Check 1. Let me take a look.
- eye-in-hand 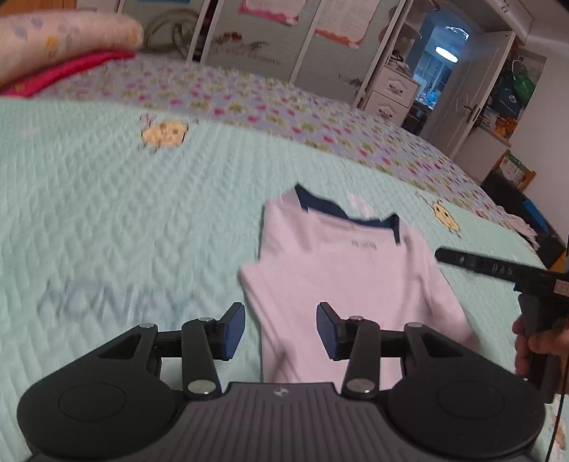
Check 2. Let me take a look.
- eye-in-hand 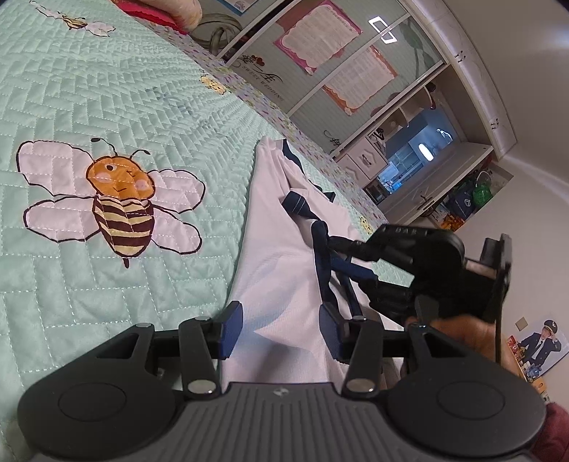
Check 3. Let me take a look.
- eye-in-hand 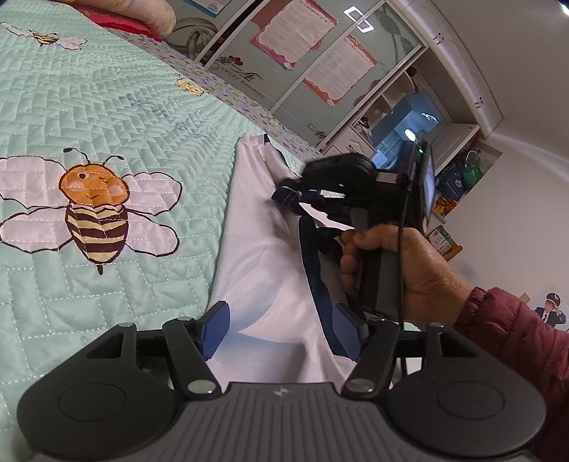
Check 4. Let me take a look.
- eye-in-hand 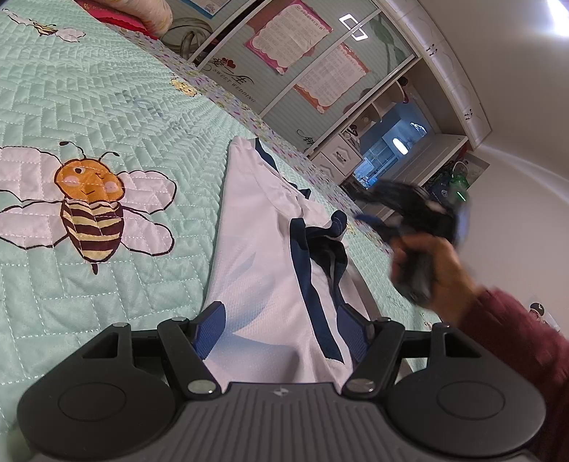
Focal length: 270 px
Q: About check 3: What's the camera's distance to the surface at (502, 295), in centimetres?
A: 18.2
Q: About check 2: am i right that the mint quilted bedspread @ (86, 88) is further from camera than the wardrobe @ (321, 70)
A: no
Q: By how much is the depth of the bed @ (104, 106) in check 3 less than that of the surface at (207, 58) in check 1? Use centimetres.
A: 143.1
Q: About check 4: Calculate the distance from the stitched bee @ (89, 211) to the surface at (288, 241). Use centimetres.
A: 20.7
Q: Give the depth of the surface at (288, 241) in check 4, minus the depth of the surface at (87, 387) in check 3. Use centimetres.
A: 24.9
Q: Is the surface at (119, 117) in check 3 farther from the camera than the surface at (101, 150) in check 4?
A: yes
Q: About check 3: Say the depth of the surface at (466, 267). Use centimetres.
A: 201.7
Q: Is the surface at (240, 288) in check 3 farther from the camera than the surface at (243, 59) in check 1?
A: no
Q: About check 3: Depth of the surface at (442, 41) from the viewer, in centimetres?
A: 181.6
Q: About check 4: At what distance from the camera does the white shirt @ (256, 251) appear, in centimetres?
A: 23.3
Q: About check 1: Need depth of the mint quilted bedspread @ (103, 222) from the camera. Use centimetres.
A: 21.7
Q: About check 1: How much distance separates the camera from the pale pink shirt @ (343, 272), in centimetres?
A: 26.8
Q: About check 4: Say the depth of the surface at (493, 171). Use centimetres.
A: 222.1
